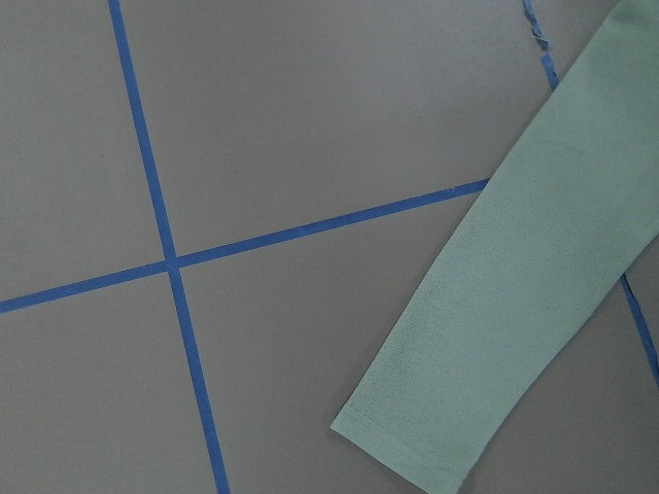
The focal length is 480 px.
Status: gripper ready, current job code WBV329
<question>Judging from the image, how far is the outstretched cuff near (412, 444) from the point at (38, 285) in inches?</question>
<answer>The distance of the outstretched cuff near (412, 444) from the point at (38, 285) is about 13.8 inches.</answer>
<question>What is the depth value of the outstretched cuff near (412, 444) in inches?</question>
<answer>From the lens, the outstretched cuff near (412, 444) is about 16.1 inches away.</answer>
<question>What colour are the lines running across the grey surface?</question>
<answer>The lines are blue.</answer>
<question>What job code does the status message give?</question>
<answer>WBV329</answer>
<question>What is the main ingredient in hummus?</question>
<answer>Chickpeas</answer>
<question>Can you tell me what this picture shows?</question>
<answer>A pale green piece of fabric, possibly a sleeve or trouser leg, lies across a grey surface marked with blue lines.</answer>
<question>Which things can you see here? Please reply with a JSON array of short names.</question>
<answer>["pale green fabric", "grey surface", "blue lines"]</answer>
